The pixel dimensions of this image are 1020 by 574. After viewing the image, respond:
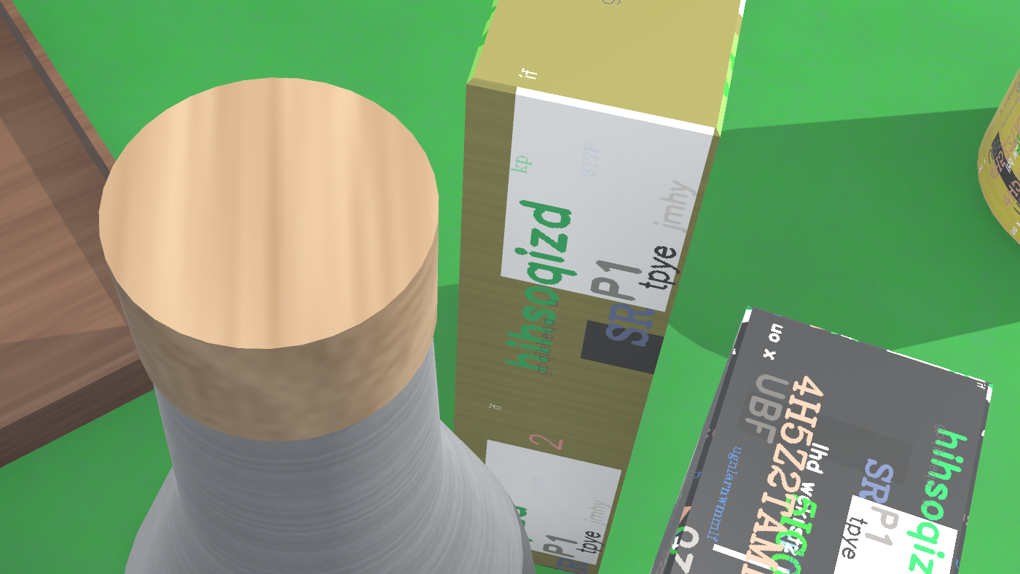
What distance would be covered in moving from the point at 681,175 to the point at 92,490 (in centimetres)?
20.9

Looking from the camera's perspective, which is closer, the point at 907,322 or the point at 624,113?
the point at 624,113

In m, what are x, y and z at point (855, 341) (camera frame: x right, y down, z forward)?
(0.050, 0.008, 0.200)

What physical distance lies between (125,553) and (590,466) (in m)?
0.127

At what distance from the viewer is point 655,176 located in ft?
0.697

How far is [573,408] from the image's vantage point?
278mm

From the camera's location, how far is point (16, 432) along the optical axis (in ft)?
1.146

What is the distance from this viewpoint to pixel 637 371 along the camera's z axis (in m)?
0.261

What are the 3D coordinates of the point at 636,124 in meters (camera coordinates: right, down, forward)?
(0.019, -0.024, 0.204)

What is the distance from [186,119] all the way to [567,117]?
88 millimetres

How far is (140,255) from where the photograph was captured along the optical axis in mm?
119

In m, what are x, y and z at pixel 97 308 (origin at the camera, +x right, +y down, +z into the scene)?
(-0.114, 0.006, 0.381)

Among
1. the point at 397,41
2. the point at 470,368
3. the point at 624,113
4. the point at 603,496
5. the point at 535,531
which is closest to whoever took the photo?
the point at 624,113

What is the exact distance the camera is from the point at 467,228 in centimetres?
23.5

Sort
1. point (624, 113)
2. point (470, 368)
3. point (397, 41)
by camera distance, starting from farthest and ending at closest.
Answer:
1. point (397, 41)
2. point (470, 368)
3. point (624, 113)

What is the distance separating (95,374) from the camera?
13.94 inches

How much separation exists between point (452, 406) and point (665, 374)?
0.196ft

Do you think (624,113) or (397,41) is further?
(397,41)

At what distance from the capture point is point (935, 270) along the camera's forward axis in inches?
16.01

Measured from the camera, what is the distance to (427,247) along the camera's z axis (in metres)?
0.121

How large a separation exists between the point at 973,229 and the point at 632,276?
21.6 centimetres

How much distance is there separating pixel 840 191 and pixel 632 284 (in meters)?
0.202
